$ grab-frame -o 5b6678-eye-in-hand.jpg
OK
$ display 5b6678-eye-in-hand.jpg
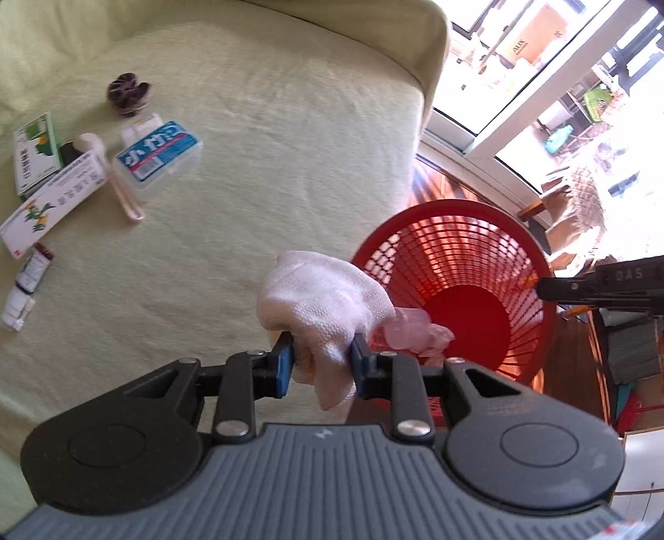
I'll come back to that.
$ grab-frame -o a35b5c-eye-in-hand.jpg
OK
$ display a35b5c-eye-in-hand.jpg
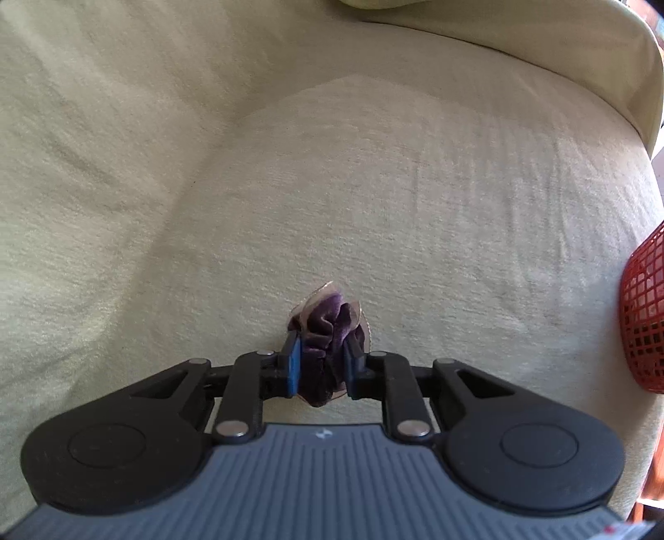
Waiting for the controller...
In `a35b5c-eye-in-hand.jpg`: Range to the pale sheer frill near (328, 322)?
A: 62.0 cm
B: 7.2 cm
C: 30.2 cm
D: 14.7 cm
D

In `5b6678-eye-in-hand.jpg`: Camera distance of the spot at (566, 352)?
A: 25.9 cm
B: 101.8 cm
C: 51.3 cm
B

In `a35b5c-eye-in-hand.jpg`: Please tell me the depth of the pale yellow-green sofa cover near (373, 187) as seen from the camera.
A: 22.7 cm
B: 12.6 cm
A

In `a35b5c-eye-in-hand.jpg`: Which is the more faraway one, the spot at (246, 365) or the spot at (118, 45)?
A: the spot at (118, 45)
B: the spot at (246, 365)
A

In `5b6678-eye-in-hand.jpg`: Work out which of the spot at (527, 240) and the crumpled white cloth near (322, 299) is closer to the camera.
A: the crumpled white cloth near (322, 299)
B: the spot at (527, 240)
A

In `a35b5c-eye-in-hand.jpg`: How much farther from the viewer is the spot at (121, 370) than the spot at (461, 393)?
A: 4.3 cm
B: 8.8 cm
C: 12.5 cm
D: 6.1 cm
C

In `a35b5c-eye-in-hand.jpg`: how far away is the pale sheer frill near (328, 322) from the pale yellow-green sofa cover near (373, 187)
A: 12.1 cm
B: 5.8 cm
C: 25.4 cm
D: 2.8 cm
A

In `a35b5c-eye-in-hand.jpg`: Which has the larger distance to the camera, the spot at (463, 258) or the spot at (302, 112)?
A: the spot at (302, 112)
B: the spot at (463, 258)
A

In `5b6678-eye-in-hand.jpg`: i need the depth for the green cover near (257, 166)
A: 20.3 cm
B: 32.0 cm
B

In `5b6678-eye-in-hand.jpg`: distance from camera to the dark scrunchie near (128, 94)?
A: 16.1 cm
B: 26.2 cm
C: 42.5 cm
B

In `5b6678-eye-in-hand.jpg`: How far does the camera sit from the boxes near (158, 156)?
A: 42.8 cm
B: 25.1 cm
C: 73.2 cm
B

